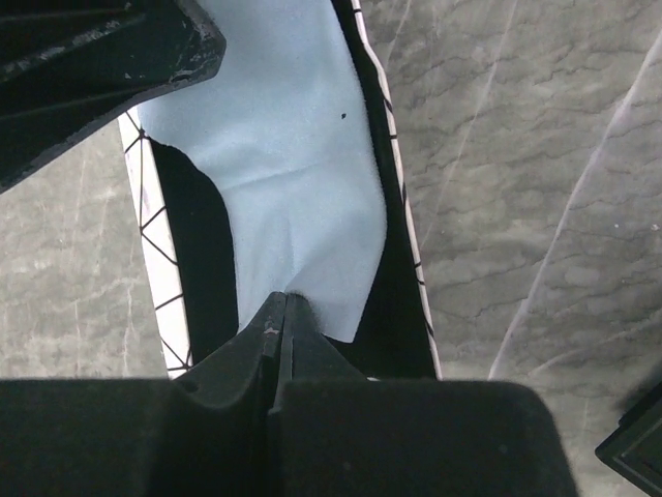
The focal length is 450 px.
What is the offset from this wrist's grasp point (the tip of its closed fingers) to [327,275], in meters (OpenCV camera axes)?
(0.014, -0.009, -0.007)

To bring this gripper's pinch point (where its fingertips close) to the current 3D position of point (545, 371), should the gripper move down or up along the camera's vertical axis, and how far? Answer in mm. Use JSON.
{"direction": "down", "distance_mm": 26}

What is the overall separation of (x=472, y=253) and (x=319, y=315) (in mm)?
62

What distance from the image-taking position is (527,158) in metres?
0.153

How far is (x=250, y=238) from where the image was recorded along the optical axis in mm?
154

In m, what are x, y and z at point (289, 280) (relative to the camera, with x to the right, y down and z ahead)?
(-0.014, 0.010, 0.146)

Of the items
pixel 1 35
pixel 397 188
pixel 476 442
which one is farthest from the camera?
pixel 397 188

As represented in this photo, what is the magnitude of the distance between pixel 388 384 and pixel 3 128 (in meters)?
0.085

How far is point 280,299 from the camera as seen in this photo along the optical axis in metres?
0.137

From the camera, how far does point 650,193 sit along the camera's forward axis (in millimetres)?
146

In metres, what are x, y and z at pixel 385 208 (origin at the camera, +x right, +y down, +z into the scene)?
(0.017, -0.012, 0.142)

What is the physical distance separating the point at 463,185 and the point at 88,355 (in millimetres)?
194

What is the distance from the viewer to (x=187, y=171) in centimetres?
15.3

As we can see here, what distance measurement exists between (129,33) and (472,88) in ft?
0.357

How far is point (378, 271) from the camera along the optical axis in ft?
0.491

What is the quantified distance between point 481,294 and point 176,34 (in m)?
0.128

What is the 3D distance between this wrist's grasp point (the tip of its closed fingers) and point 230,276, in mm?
25

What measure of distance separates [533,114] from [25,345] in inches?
10.26

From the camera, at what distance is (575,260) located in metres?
0.155

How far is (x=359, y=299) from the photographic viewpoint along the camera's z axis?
14.1cm

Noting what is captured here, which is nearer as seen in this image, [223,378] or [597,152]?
[223,378]

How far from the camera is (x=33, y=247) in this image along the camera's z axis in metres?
0.214

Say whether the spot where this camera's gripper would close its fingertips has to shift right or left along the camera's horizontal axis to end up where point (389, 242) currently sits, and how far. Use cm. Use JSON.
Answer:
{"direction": "right", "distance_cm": 3.3}

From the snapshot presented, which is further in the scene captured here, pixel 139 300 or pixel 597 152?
pixel 139 300

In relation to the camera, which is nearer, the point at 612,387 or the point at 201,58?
the point at 201,58

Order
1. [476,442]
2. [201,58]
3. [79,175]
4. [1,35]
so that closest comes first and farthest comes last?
[476,442] < [1,35] < [201,58] < [79,175]

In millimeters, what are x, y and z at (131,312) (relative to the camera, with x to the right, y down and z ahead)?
(-94, 30, 206)
